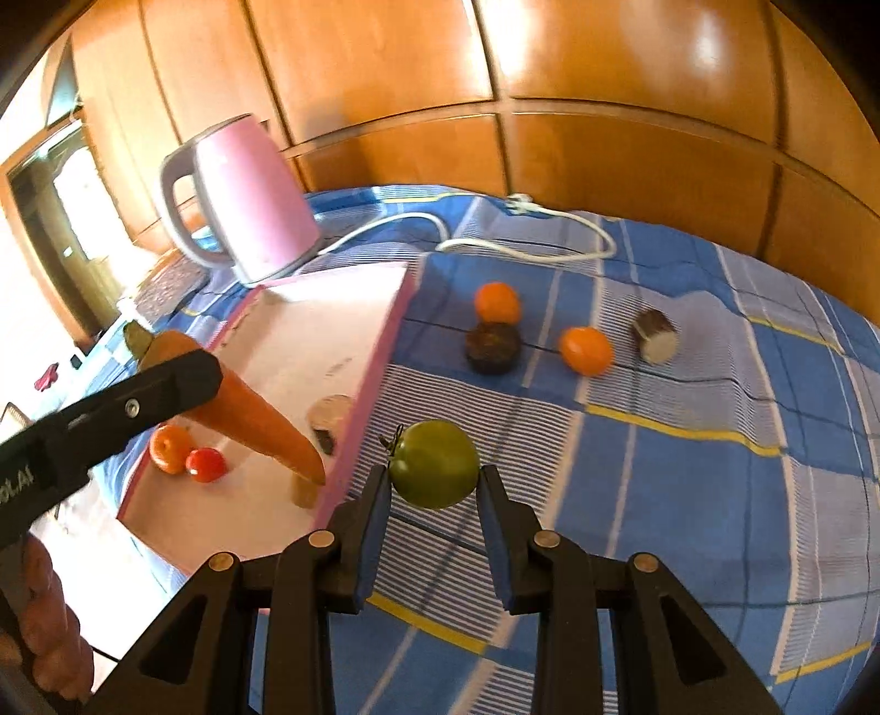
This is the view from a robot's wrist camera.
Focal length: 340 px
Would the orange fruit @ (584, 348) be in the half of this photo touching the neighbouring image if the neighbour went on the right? yes
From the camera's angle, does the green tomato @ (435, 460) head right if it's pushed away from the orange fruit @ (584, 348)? no
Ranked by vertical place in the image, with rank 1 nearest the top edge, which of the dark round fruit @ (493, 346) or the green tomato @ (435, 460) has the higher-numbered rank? the green tomato
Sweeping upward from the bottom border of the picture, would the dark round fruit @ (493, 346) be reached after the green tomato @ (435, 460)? yes
